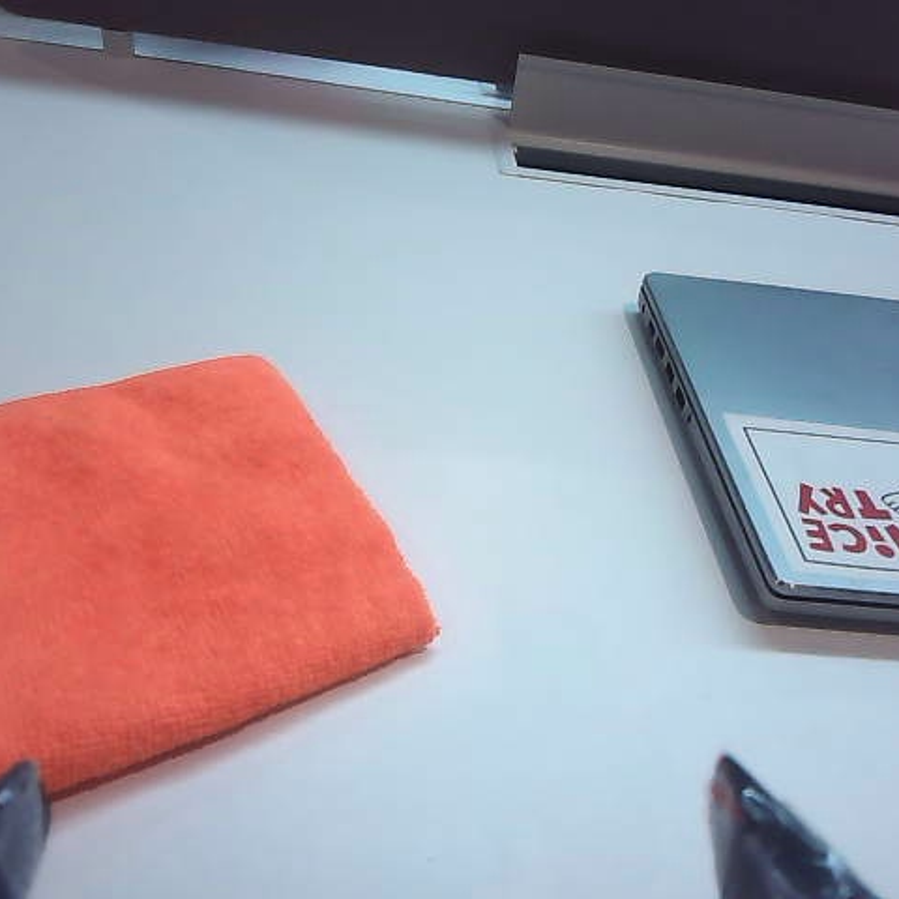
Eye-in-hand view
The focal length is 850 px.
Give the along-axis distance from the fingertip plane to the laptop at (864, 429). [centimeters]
25.7
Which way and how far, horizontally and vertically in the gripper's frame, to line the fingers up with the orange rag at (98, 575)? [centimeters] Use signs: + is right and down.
[-9.7, 7.4]
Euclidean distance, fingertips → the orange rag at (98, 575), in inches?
7.2
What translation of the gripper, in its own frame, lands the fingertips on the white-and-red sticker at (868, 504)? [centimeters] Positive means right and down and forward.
[16.1, 9.3, 20.7]
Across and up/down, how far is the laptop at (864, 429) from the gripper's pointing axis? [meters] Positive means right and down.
[0.178, 0.087]
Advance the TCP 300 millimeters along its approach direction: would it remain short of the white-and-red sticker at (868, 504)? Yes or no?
No
